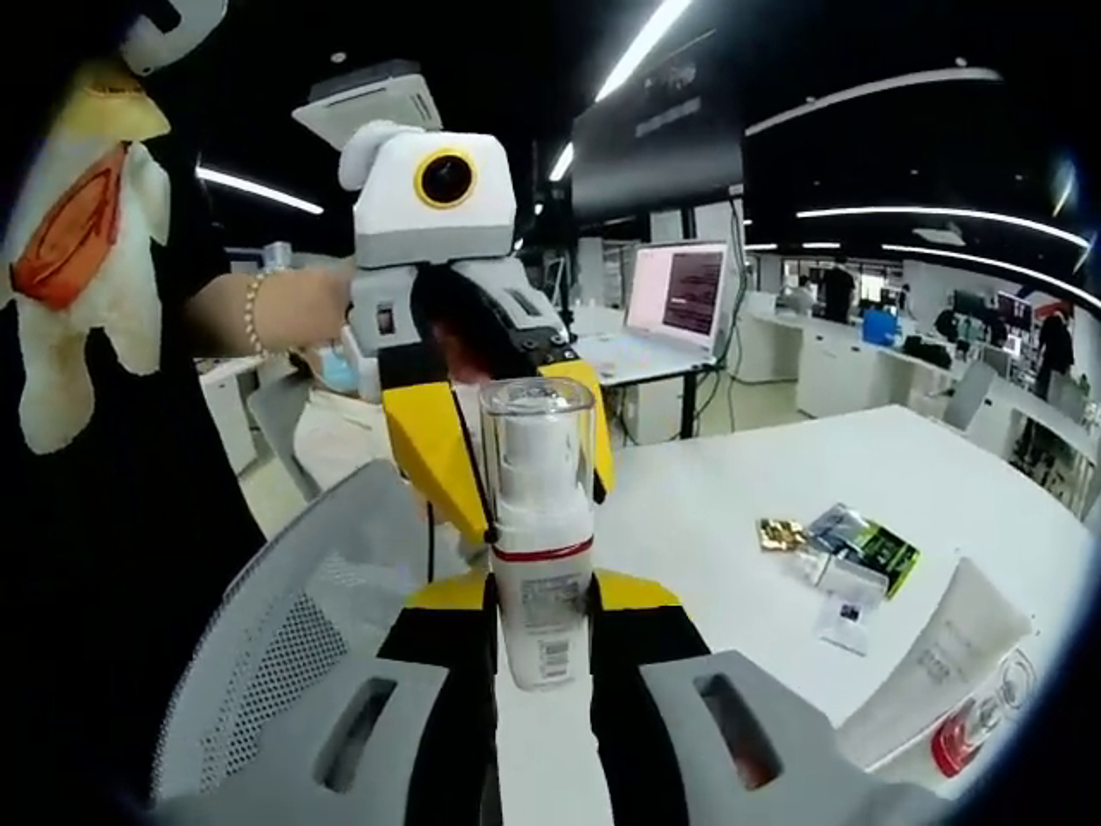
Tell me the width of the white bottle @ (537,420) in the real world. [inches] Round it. 1
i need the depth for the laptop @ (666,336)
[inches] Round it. 30
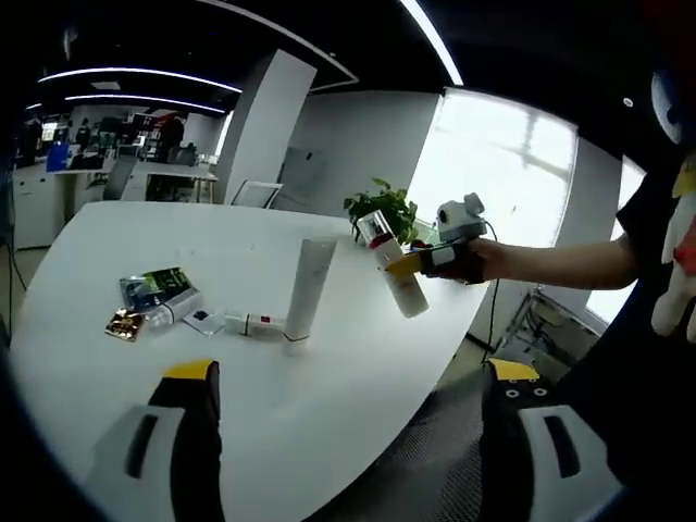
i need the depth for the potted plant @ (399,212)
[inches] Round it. 41
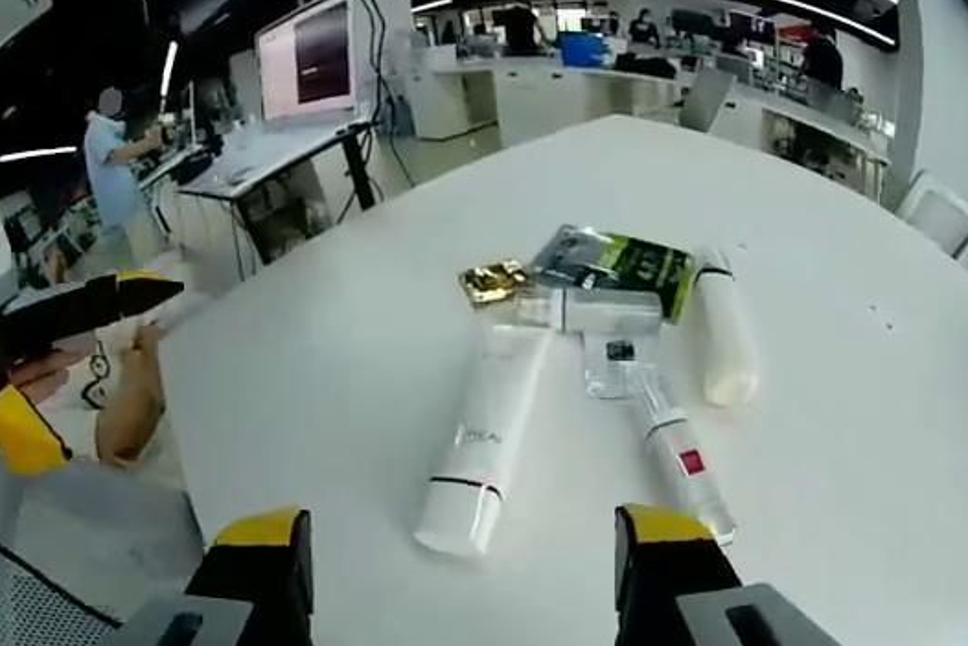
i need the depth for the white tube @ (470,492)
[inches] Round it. 8
